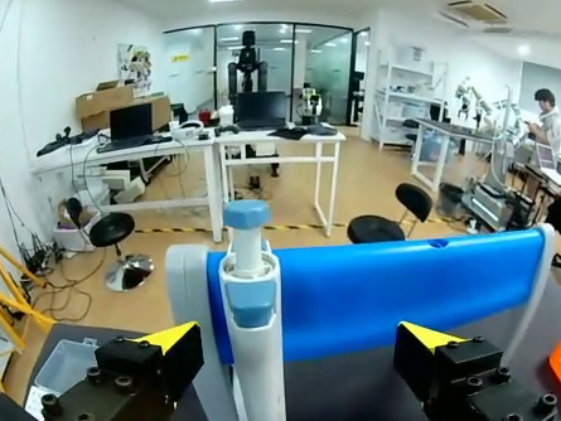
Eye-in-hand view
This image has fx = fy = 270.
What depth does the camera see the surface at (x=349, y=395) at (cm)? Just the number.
28.4
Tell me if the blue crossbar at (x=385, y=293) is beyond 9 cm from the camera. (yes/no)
Yes
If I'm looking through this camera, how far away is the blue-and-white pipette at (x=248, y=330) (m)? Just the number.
0.097
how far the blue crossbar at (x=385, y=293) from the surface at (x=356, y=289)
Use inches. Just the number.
0.7
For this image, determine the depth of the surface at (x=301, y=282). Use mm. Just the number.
129
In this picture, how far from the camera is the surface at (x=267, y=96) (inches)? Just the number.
72.1
